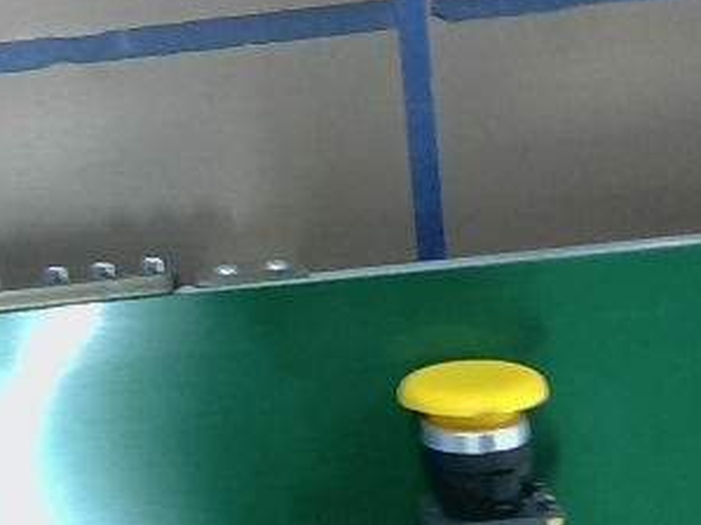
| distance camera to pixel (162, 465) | 318 millimeters |
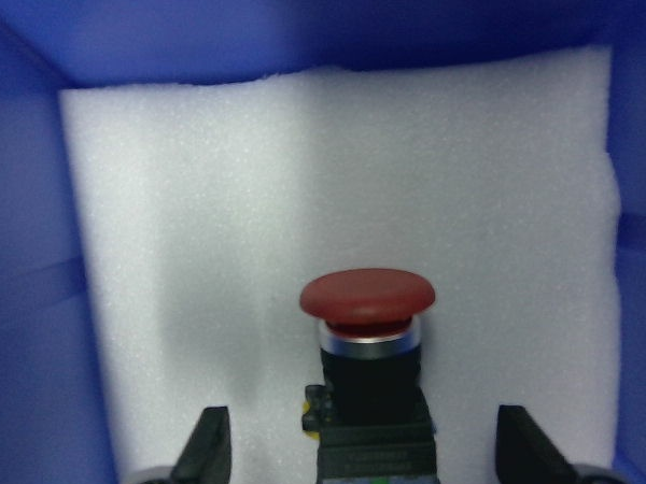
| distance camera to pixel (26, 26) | 133 millimeters |
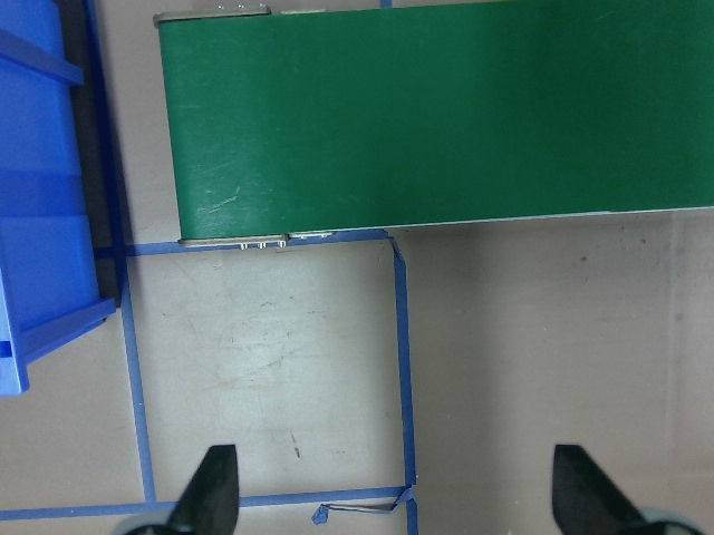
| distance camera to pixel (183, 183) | 370 millimeters |
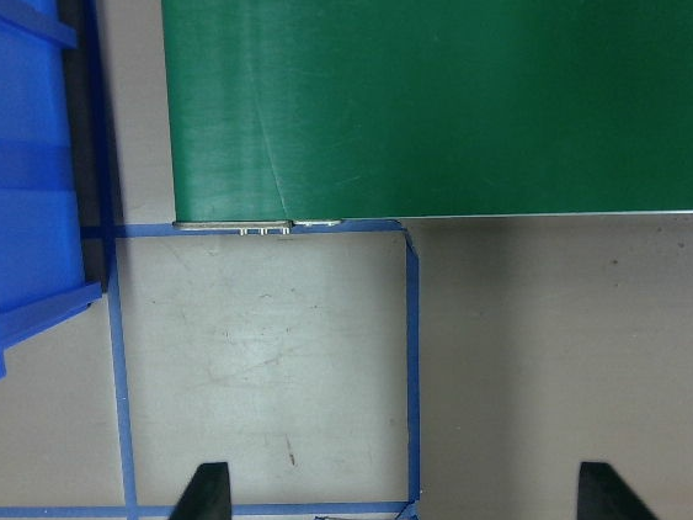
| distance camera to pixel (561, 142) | 370 millimeters |
